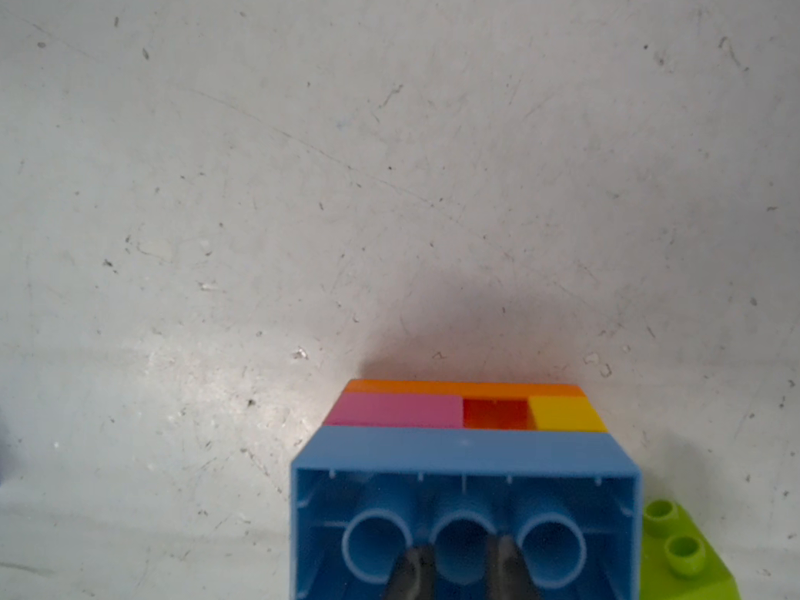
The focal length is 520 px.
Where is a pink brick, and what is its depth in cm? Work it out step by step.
Location: (362, 409)
Edges: (333, 408), (463, 411)
Span in pixels = √((463 − 333)² + (411 − 408)²) = 130 px
Real span ≈ 3.1 cm
Distance from the camera = focal length × real span ÷ span in pixels = 520 × 3.1 ÷ 130 = 12.4 cm
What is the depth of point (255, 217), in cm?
14.0
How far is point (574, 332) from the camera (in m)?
0.14
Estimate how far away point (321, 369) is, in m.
0.15
